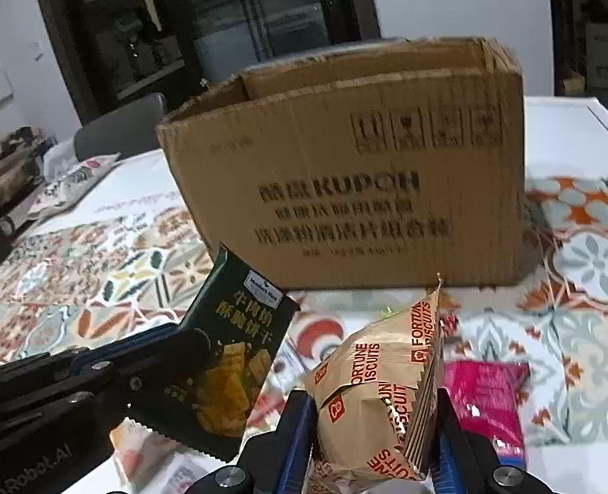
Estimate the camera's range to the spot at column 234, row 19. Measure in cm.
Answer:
146.7 cm
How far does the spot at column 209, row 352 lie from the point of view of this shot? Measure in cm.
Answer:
15.3 cm
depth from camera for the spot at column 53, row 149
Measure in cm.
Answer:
76.5 cm
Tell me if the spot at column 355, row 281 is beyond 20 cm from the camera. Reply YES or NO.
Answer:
YES
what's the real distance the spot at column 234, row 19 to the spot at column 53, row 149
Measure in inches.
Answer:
40.6 in
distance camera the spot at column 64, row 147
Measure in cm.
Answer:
80.6 cm
